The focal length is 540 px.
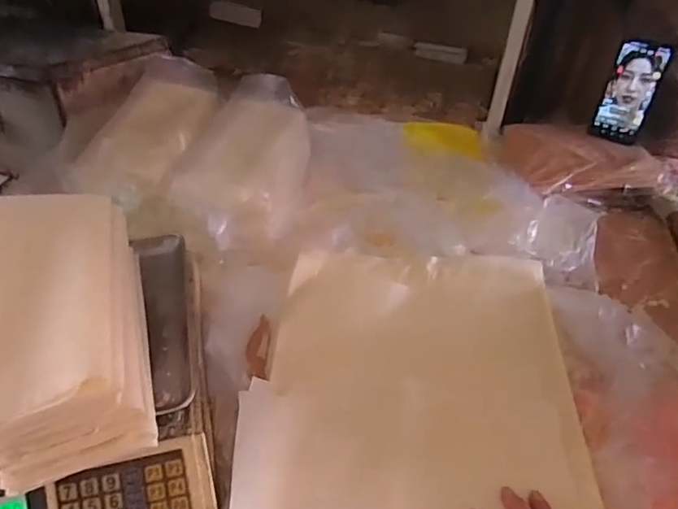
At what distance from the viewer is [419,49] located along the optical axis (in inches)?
49.89

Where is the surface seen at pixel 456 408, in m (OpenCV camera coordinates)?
(0.121, 0.159, 0.563)

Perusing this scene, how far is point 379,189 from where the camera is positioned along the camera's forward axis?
836 mm

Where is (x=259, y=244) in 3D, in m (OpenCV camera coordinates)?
(-0.105, -0.013, 0.722)

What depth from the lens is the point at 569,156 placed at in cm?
86.9

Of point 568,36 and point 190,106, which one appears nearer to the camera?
point 190,106

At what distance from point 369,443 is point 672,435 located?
321mm

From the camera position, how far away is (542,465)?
52.3 cm

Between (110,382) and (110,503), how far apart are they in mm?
139

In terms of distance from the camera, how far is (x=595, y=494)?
0.509m

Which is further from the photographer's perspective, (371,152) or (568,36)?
(568,36)

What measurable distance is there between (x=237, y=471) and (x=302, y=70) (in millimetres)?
930

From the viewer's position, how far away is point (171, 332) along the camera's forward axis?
52.7 centimetres

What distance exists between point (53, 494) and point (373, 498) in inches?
10.91

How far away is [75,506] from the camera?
0.458 m

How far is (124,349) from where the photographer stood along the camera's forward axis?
43.8cm

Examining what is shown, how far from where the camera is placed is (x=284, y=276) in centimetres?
69.9

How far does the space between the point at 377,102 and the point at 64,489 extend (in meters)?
0.883

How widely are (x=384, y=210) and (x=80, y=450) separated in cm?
50.5

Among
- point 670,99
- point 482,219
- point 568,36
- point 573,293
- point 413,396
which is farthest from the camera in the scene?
point 568,36

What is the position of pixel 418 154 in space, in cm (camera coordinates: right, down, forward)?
(13.0, -16.3, 89.3)

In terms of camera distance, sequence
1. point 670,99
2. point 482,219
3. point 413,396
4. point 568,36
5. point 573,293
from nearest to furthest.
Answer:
point 413,396, point 573,293, point 482,219, point 670,99, point 568,36

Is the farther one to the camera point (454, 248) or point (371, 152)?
point (371, 152)
